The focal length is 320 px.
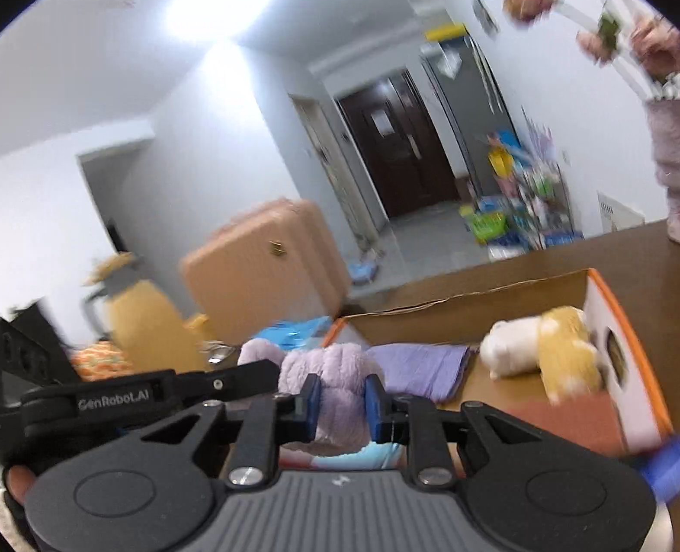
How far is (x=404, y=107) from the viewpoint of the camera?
4.114 m

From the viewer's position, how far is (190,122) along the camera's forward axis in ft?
9.128

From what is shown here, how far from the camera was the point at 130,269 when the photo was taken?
0.491m

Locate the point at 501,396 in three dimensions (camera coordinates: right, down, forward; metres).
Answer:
(0.161, 0.116, 0.276)

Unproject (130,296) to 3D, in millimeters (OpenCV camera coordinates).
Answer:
(-366, 28, 478)

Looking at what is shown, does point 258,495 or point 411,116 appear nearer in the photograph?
point 258,495

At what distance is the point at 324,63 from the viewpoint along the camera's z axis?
388.3 cm

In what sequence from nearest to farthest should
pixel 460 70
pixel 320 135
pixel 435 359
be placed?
pixel 435 359 → pixel 460 70 → pixel 320 135

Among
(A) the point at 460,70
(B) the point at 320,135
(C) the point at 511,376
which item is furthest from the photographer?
(B) the point at 320,135

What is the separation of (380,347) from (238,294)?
0.339 meters

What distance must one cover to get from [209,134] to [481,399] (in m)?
3.256

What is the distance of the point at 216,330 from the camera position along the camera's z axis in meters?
0.672

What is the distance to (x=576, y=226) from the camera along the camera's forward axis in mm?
1537

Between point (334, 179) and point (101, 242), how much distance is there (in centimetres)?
263.4

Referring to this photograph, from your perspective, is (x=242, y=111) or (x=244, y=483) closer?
(x=244, y=483)

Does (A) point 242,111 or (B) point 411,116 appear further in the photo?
(B) point 411,116

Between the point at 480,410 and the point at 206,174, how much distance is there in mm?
3368

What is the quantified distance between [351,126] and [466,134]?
2.350 m

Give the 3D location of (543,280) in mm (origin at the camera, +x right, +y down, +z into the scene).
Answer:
(229, 0, 313)

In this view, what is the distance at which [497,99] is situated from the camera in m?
2.297

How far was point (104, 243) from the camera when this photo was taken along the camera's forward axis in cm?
231.8

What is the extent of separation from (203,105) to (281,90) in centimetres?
85.5

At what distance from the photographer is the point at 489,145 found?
250.7 centimetres
